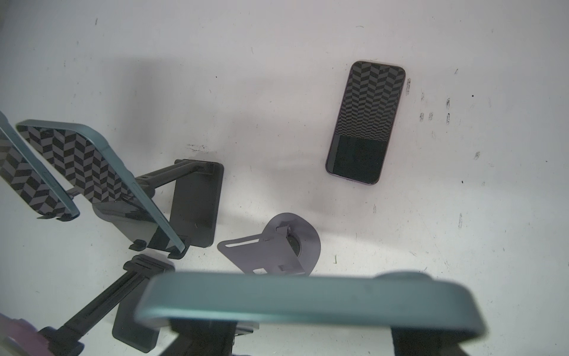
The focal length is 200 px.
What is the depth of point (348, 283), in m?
0.048
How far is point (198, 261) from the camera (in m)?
0.286
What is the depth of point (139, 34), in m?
0.354
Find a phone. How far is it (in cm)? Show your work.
Position in the image: (374, 87)
Endpoints: (350, 179), (380, 63)
Span in the image = √((380 - 350)² + (179 - 63)²) = 120 px
Physical span ≈ 15.2 cm
Distance = focal length × physical span / span in the image = 200 × 15.2 / 120 = 25.3 cm
